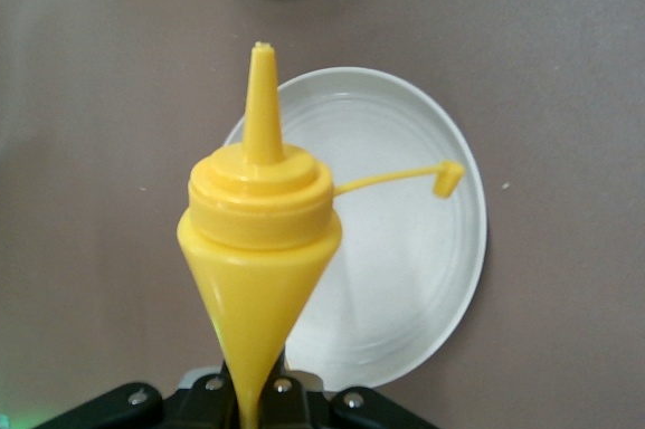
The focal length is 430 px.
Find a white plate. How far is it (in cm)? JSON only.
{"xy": [392, 294], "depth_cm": 25.5}
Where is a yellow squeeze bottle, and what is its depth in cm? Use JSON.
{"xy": [258, 227], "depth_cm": 10.4}
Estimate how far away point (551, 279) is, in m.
0.216
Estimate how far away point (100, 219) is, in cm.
45.8
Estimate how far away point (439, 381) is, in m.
0.238
